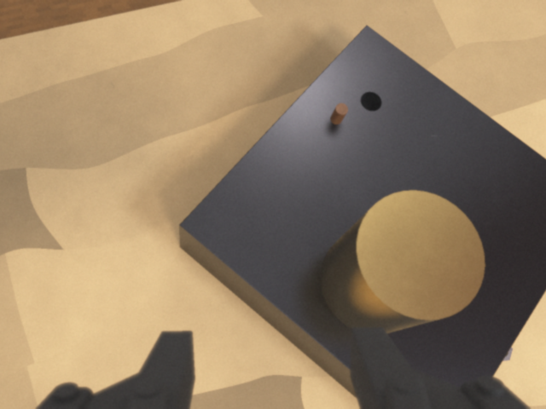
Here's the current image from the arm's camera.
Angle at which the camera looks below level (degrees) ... 69
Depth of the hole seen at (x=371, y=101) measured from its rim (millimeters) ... 10
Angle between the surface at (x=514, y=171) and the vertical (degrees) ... 90
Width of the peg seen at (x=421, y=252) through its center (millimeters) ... 55
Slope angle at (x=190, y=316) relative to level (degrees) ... 0
